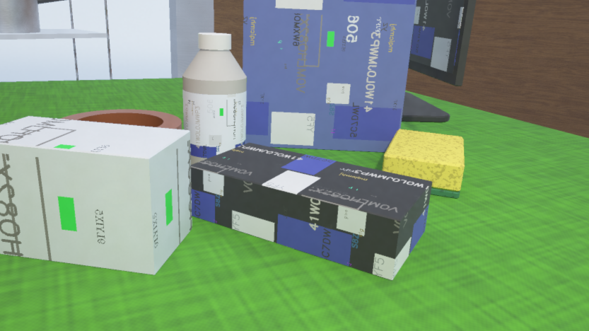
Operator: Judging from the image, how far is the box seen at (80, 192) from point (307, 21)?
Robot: 0.308 m
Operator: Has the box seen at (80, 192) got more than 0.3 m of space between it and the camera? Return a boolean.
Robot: False
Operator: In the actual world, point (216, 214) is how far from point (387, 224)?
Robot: 0.127 m
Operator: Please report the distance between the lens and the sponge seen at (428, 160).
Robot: 0.404 m
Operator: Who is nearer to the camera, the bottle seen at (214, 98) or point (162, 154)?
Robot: Point (162, 154)
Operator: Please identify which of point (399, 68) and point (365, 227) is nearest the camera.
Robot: Point (365, 227)
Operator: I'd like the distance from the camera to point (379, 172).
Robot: 0.339 m
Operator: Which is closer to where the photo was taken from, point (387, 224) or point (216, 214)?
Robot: Point (387, 224)
